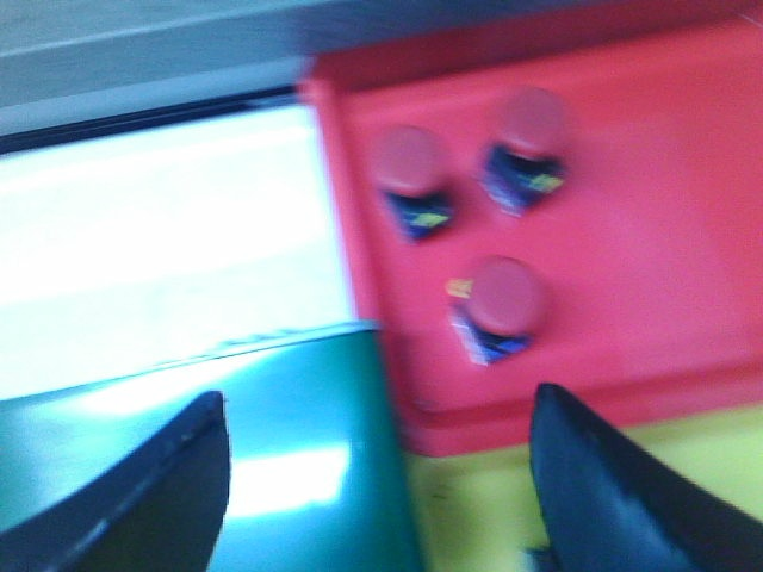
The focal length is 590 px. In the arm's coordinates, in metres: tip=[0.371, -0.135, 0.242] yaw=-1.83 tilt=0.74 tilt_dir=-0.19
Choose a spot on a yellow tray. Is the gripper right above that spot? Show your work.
Yellow tray: pixel (477, 514)
Spot straight below the gripper: (415, 474)
Gap right in the picture ~ 0.030 m
Gap up in the picture ~ -0.017 m
Picture right, in the arm's axes = (cos(yaw), sin(yaw)) = (cos(-1.83), sin(-1.83)) = (-0.256, -0.967)
Picture up, in the arm's axes = (-sin(yaw), cos(yaw)) = (0.967, -0.256)
Move = gap right * picture right + gap up * picture up = 0.030 * (-0.256, -0.967) + (-0.017) * (0.967, -0.256) = (-0.024, -0.025) m
Target = tip + move = (0.371, -0.135) + (-0.024, -0.025) = (0.347, -0.160) m
Distance to move = sqrt((-0.024)**2 + (-0.025)**2) = 0.035 m
Lined up (within 0.02 m)? 0.035 >= 0.02, so no
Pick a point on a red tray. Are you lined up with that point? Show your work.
Red tray: pixel (668, 215)
Spot straight below the gripper: (415, 474)
Gap right in the picture ~ 0.158 m
Gap up in the picture ~ 0.150 m
Picture right, in the arm's axes = (cos(yaw), sin(yaw)) = (cos(-1.83), sin(-1.83)) = (-0.256, -0.967)
Picture up, in the arm's axes = (-sin(yaw), cos(yaw)) = (0.967, -0.256)
Move = gap right * picture right + gap up * picture up = 0.158 * (-0.256, -0.967) + 0.150 * (0.967, -0.256) = (0.105, -0.191) m
Target = tip + move = (0.371, -0.135) + (0.105, -0.191) = (0.476, -0.326) m
Distance to move = sqrt(0.105**2 + (-0.191)**2) = 0.218 m
Lined up (within 0.02 m)? 0.218 >= 0.02, so no
